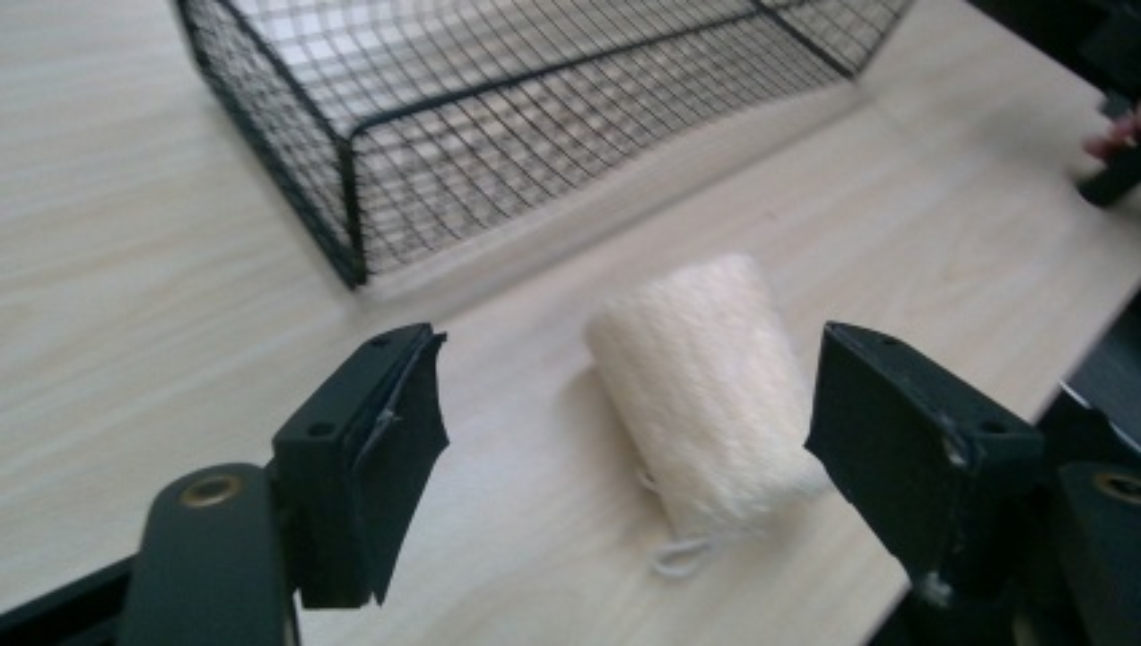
the fuzzy cream roll est. width	5.3 cm.
distance camera to the basket	28.2 cm.
length estimate for the fuzzy cream roll	7.7 cm.
